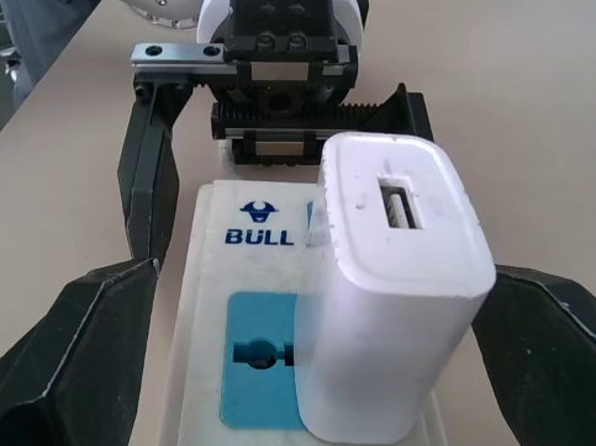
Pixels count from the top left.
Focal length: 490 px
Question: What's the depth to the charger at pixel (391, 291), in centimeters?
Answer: 7.0 cm.

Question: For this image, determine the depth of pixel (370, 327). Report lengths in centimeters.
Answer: 7.5 cm.

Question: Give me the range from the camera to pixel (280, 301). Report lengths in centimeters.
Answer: 12.5 cm.

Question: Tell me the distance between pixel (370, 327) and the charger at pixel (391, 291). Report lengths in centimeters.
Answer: 0.8 cm.

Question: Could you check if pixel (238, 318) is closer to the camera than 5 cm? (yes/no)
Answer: No.

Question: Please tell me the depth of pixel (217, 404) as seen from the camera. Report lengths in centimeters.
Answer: 10.5 cm.

